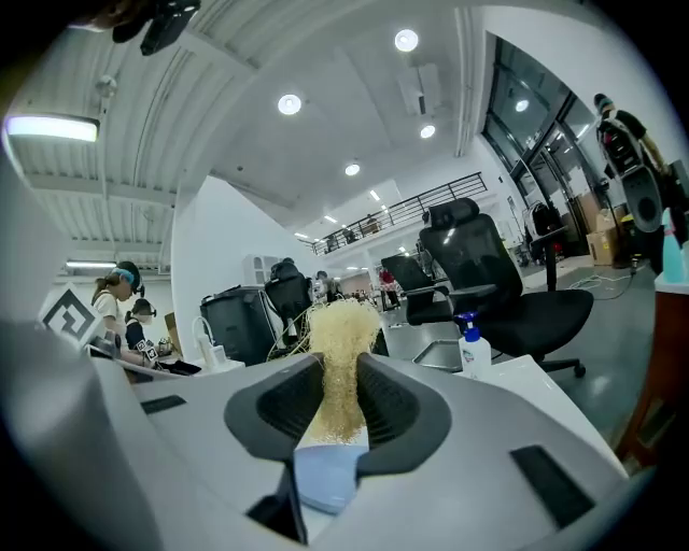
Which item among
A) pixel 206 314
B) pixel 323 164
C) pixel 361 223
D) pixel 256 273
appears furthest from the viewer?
pixel 361 223

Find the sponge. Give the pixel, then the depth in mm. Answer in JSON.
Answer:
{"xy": [342, 361], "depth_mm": 98}

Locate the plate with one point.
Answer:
(323, 479)

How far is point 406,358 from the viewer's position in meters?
1.382

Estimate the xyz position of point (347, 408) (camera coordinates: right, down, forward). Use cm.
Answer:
(0.2, 9.3, 9.3)

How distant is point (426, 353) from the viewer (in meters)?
1.329

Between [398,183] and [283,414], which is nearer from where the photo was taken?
[283,414]

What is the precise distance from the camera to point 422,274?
1429 mm

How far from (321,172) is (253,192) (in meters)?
2.942

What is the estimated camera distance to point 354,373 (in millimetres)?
98

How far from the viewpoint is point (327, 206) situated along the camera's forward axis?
693.7 cm

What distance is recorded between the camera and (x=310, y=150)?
4.714 m

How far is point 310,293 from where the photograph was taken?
136.0 centimetres

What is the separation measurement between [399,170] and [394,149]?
83.8cm

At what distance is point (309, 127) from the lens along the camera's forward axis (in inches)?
153.81

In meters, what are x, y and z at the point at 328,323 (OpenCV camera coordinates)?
(-0.010, 0.034, 0.108)

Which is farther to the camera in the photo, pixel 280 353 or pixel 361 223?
pixel 361 223

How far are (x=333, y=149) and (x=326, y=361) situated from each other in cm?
643.8

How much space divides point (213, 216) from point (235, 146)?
11.831ft
